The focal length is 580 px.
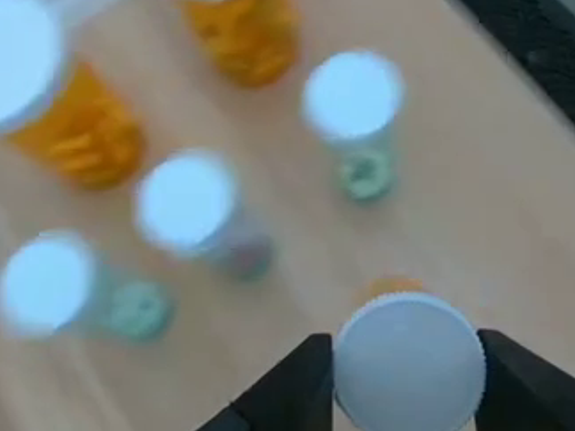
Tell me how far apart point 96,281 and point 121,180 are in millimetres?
78

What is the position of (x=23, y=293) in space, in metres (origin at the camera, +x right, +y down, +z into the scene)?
(-0.070, 0.021, 0.160)

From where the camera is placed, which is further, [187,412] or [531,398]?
[187,412]

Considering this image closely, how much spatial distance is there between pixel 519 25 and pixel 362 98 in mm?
1036

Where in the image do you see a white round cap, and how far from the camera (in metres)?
(410, 369), 0.093 metres

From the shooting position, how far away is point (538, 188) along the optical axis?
0.662 ft

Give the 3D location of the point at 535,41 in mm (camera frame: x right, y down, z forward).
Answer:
(456, -319, 1039)

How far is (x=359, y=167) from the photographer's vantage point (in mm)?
209

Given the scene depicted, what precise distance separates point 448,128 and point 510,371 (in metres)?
0.148

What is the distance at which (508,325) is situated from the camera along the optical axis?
19.0 cm

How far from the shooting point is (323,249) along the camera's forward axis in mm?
211

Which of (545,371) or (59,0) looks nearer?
(545,371)

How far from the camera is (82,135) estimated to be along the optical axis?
20.7cm

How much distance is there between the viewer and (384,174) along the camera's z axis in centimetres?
20.7

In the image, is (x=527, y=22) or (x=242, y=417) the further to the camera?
(x=527, y=22)

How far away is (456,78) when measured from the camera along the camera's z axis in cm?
22.0

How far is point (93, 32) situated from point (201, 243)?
0.143 metres

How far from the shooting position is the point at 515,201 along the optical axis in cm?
20.2
